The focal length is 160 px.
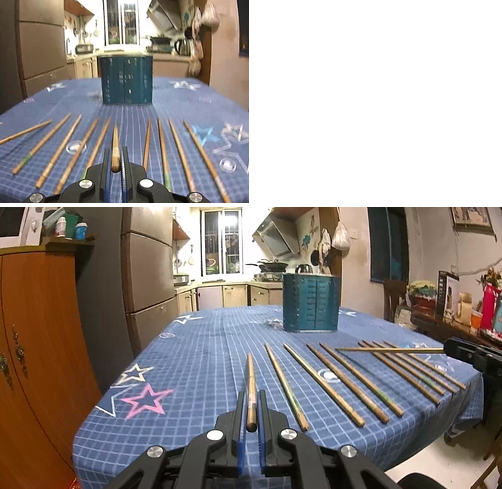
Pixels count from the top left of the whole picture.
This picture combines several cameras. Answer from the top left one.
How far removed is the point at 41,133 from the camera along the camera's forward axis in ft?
1.026

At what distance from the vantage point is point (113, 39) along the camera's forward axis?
11.445ft

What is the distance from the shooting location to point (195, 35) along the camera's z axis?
137.6cm

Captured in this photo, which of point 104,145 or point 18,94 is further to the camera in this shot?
point 18,94

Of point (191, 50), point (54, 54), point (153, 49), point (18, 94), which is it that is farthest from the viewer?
point (153, 49)

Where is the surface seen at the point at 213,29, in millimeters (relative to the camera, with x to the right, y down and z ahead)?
(837, -678, 1237)

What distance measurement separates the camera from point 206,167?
20.4 centimetres

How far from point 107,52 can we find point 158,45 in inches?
49.05

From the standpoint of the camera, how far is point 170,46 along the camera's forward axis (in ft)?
6.924

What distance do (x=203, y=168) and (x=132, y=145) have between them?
12.8 centimetres

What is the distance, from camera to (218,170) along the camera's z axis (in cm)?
19.3

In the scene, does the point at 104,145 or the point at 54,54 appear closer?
the point at 104,145

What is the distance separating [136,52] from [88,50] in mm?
956

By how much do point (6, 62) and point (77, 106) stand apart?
0.707m

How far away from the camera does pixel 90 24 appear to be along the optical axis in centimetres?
324.4

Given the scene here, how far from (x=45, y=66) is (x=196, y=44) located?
1.345 meters

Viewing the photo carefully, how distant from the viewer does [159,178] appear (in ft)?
0.630

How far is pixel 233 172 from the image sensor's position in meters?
0.182

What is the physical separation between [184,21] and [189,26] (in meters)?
0.603

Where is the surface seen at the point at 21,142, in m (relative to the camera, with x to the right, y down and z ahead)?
(-0.209, 0.082, 0.273)

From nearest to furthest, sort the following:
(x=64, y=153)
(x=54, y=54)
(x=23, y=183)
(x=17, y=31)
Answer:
(x=23, y=183), (x=64, y=153), (x=17, y=31), (x=54, y=54)

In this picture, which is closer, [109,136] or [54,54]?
[109,136]

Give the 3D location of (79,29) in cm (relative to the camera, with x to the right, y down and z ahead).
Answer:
(-95.6, -158.2, 317.5)
